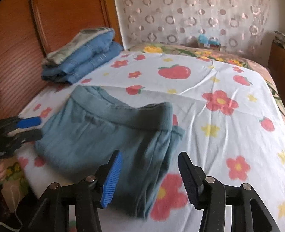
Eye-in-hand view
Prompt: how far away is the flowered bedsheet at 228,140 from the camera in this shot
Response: About 15 centimeters from the camera.

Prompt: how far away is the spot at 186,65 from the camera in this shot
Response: About 32 centimeters from the camera.

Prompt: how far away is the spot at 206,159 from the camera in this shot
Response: About 14 centimeters from the camera.

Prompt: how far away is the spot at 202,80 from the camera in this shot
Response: About 25 centimeters from the camera.

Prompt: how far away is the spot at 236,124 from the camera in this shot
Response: About 16 centimeters from the camera.

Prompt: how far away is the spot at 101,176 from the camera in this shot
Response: About 8 centimeters from the camera.

